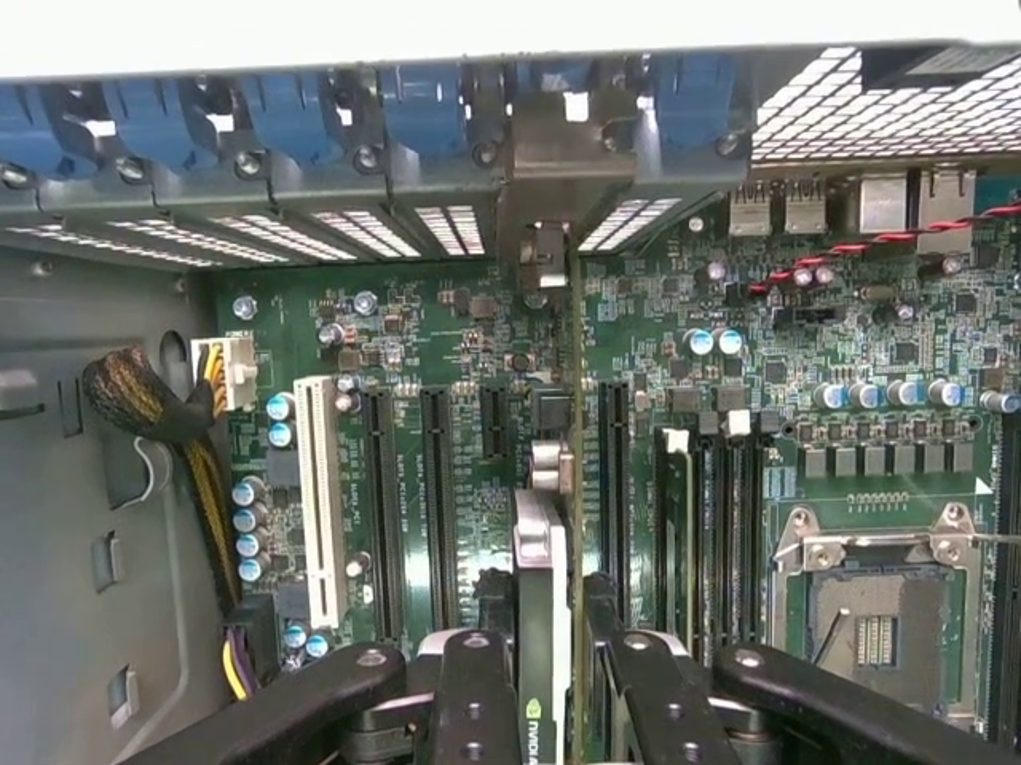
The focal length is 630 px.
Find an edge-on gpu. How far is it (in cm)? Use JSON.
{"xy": [540, 574], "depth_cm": 13.7}
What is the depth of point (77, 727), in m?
0.153
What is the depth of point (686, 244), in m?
0.215
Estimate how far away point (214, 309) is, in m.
0.218
